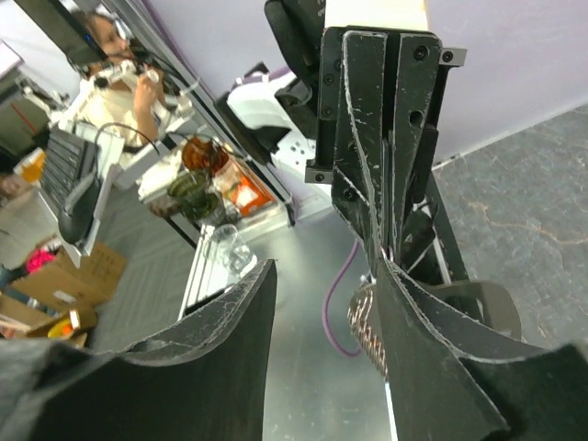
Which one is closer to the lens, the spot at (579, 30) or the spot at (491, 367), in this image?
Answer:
the spot at (491, 367)
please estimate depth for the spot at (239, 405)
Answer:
8.8 centimetres
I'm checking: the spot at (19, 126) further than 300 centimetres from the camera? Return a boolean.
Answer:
true
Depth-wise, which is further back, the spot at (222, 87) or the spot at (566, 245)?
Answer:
the spot at (222, 87)
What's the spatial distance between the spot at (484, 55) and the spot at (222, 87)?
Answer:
47.9 centimetres
